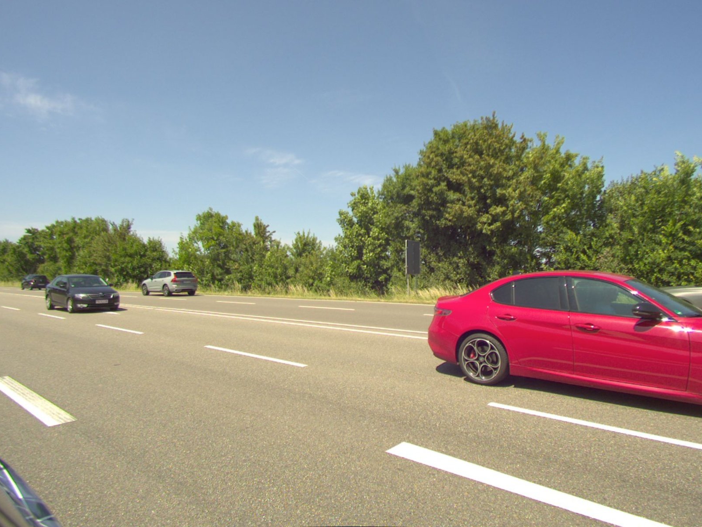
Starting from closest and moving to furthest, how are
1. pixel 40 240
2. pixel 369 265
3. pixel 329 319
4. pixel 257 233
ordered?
pixel 329 319
pixel 369 265
pixel 257 233
pixel 40 240

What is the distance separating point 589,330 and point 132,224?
182ft

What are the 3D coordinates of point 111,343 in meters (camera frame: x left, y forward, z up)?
(5.14, 9.49, -1.67)

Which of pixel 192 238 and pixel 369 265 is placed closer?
pixel 369 265

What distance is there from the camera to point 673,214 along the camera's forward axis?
685 inches

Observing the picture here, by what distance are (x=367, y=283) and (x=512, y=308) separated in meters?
22.4

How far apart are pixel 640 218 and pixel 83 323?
20647 millimetres

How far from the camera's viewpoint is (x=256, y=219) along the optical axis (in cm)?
3860

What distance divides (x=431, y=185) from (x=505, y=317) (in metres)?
17.4

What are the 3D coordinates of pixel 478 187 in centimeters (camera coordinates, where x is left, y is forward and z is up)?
(-612, 2099, 355)

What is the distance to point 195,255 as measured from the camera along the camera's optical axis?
38.6 meters

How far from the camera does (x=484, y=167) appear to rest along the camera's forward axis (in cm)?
1985

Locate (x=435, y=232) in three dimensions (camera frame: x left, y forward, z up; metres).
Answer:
(-4.59, 23.77, 1.63)

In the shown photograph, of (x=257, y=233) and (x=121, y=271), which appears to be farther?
(x=121, y=271)

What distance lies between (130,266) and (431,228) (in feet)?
117

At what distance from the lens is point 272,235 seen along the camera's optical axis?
36291mm

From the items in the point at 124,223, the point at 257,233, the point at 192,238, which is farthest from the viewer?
the point at 124,223

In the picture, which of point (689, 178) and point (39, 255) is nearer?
point (689, 178)

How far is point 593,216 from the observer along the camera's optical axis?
19.1 m

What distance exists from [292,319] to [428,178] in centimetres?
1198

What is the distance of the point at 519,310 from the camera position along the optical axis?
5341 mm

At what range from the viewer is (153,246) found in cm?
4816

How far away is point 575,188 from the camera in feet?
61.0
